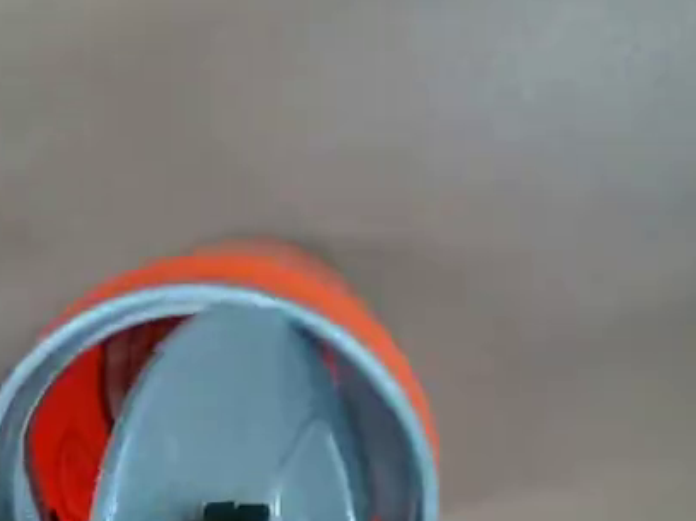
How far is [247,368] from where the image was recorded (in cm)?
20.0

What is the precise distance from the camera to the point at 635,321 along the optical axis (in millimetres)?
440

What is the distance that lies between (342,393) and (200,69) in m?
0.259

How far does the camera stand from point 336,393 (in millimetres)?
227

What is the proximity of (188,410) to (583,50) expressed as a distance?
353 mm

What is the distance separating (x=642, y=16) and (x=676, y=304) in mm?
179

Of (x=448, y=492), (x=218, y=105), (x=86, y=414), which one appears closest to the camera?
(x=86, y=414)

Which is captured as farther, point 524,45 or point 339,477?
point 524,45

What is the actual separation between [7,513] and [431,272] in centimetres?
28.2

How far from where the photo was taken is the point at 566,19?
1.387ft

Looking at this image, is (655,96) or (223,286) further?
(655,96)

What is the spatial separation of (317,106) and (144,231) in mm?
134

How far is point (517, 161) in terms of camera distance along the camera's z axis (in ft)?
1.401

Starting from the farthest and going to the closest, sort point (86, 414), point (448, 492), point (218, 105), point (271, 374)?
point (448, 492) → point (218, 105) → point (86, 414) → point (271, 374)

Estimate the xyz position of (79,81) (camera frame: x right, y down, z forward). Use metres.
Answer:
(-0.168, -0.112, 0.405)

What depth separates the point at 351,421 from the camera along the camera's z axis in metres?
0.231

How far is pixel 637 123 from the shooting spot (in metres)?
0.430

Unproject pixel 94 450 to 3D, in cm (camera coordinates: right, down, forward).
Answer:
(-9.1, 6.8, 22.7)

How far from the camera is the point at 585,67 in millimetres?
426

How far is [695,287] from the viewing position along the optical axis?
441 mm

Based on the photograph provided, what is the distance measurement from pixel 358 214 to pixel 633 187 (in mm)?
171

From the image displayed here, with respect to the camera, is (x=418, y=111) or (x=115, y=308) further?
(x=418, y=111)

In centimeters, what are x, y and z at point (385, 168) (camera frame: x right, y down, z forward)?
(2.2, -5.7, 42.2)
